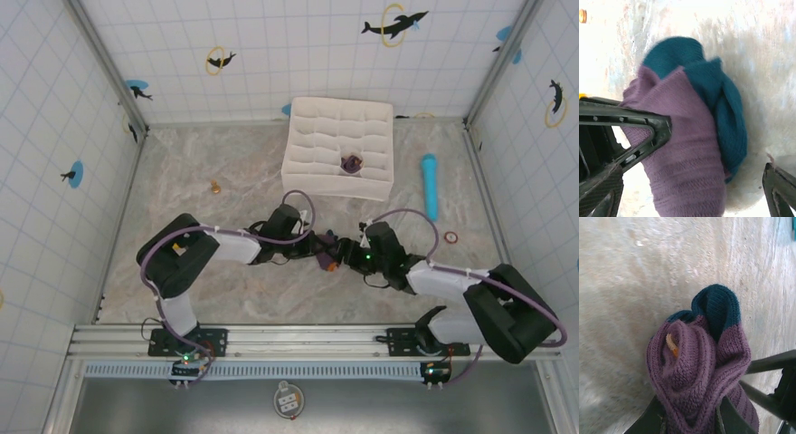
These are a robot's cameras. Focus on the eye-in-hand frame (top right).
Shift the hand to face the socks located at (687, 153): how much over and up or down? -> I'd say 0.1 in left and 0.3 in up.
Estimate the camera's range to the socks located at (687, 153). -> It's 3.8 in away.
